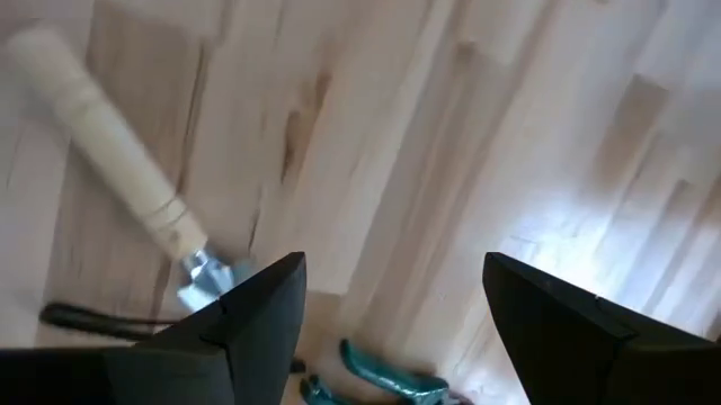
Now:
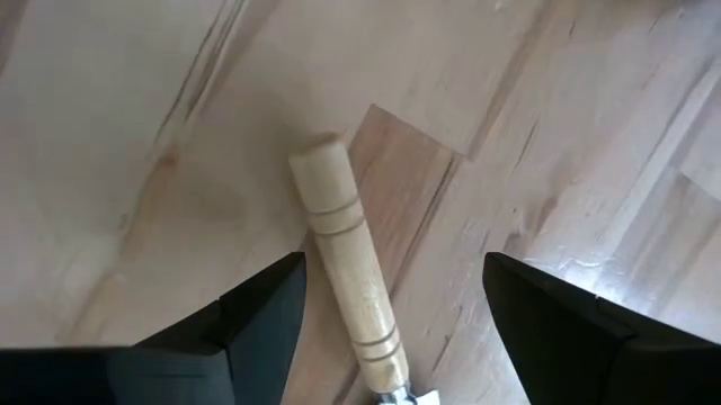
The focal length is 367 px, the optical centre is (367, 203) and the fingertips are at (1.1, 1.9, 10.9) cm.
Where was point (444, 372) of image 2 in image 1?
[261, 250]
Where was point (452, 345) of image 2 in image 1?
[261, 224]
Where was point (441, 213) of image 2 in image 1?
[206, 99]
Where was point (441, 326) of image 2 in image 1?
[243, 207]
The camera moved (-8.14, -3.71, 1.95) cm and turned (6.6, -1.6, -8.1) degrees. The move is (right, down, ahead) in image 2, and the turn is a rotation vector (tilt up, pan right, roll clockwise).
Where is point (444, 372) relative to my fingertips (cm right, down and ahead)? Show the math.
In image 1: (261, 250)
Lens distortion: small
Without the rotation = (261, 250) rotated by (-6.6, 1.6, 8.1) degrees = (261, 278)
Shift in x = 261 - 444 = -183 px
Pixels from centre = 261 - 367 = -106 px
Depth = (focal length * move right - pixels from centre * move ahead) / shift = (367 * (-8.14) - (-106) * 1.95) / (-183) = (-2987.38 - (-206.7)) / (-183) = -2780.68 / (-183) = 15.2 cm
Right of the camera = (x - centre x) * depth / focal length = (444 - 367) * 15.2 / 367 = 3.2 cm
Down from the camera = (y - centre y) * depth / focal length = (372 - 203) * 15.2 / 367 = 7.0 cm
Offset = (right, down, depth) - fingertips = (3.2, 7.0, 15.2) - (1.1, 1.9, 10.9) = (2.1, 5.1, 4.3) cm
Between the fingers? no
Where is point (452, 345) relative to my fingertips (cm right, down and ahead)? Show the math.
In image 1: (261, 224)
Lens distortion: small
Without the rotation = (261, 224) rotated by (-6.6, 1.6, 8.1) degrees = (266, 252)
Shift in x = 266 - 452 = -186 px
Pixels from centre = 266 - 367 = -101 px
Depth = (focal length * move right - pixels from centre * move ahead) / shift = (367 * (-8.14) - (-101) * 1.95) / (-186) = (-2987.38 - (-196.95)) / (-186) = -2790.43 / (-186) = 15.0 cm
Right of the camera = (x - centre x) * depth / focal length = (452 - 367) * 15.0 / 367 = 3.5 cm
Down from the camera = (y - centre y) * depth / focal length = (345 - 203) * 15.0 / 367 = 5.8 cm
Offset = (right, down, depth) - fingertips = (3.5, 5.8, 15.0) - (1.1, 1.9, 10.9) = (2.4, 3.9, 4.1) cm
Between the fingers? no
